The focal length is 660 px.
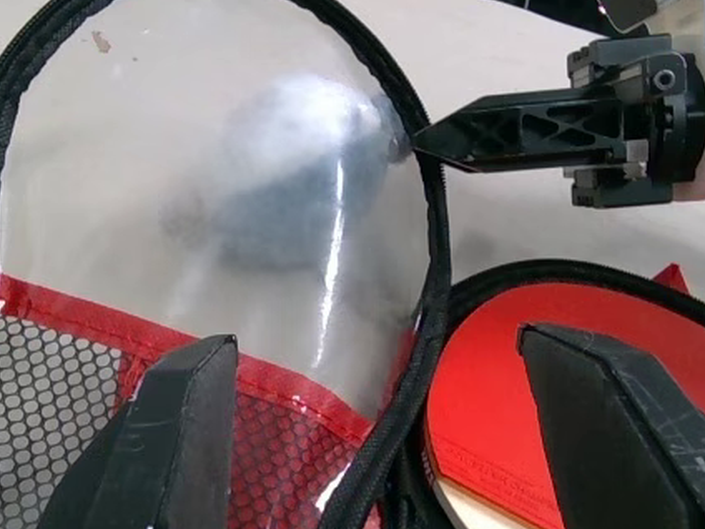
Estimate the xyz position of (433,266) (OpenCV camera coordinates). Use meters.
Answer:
(0.029, 0.001, 0.241)

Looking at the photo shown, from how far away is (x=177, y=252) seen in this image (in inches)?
8.99

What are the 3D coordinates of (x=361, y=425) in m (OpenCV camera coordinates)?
(0.002, 0.046, 0.185)

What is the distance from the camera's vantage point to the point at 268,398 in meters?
0.170

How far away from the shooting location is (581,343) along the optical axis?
0.090 m

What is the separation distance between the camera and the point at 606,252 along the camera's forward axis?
1.086 ft

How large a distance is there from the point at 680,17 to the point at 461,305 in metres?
0.130

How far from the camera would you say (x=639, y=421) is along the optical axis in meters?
0.071

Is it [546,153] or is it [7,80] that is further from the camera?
[546,153]

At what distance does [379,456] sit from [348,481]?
0.013m

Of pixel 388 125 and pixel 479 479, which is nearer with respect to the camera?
pixel 479 479

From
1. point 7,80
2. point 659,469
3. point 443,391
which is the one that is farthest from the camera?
point 443,391

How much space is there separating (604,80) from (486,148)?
0.048m

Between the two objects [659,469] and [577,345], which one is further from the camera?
[577,345]

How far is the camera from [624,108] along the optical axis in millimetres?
236

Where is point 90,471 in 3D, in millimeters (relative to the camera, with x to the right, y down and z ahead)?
(-26, 21, 64)

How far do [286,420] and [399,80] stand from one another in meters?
0.140

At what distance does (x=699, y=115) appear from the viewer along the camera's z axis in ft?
0.761

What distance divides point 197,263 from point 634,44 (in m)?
0.173

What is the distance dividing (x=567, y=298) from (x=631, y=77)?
0.290ft

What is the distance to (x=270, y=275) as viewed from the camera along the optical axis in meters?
0.226

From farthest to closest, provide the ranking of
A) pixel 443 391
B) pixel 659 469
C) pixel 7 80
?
1. pixel 443 391
2. pixel 7 80
3. pixel 659 469

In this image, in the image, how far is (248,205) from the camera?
234 mm
